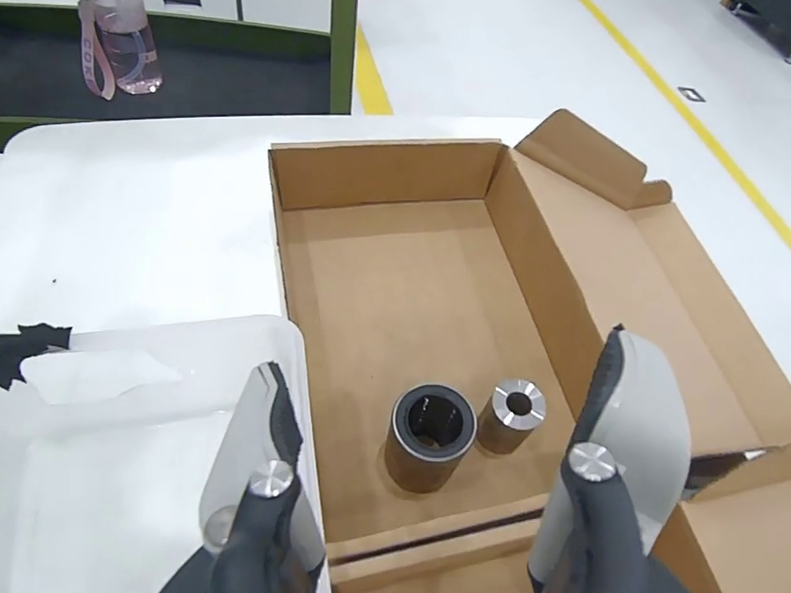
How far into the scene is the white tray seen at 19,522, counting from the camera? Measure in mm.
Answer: 267 millimeters.
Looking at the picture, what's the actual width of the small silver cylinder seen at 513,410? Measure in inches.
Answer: 1.4 inches.
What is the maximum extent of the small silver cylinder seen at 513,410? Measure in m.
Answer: 0.059 meters.
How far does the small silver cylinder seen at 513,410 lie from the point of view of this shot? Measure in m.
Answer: 0.323 meters.
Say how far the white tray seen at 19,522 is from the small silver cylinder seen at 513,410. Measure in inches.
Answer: 12.7 inches.
